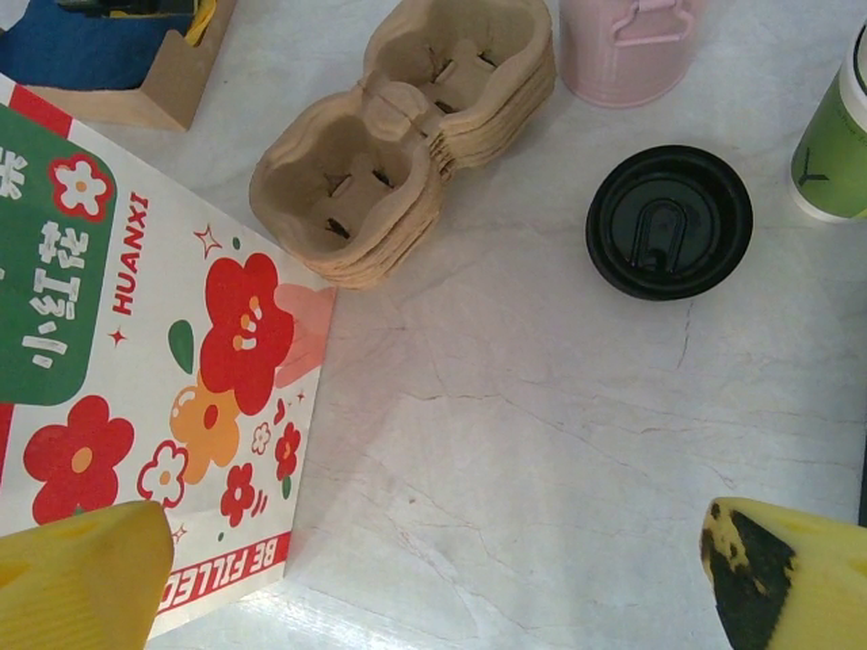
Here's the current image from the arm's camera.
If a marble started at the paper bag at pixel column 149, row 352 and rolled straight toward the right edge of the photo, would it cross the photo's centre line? yes
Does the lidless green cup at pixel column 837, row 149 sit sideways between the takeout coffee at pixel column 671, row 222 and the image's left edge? no
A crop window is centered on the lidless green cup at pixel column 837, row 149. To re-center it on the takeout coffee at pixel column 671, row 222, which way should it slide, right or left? left
